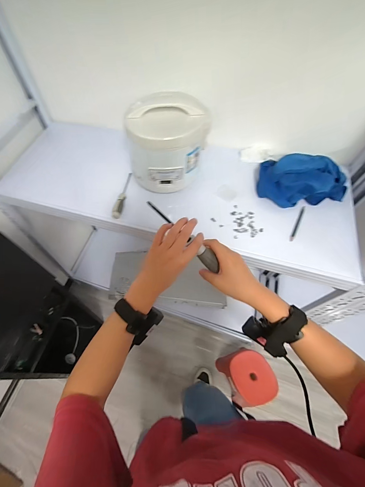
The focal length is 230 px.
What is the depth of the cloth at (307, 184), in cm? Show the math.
Endpoints: (255, 186), (346, 176)
Physical size ≈ 25.7 cm
Apparent size = √((346 − 255)² + (186 − 176)²) = 92 px
Distance from the camera = focal length × physical size ÷ apparent size = 230 × 25.7 ÷ 92 = 64.2 cm
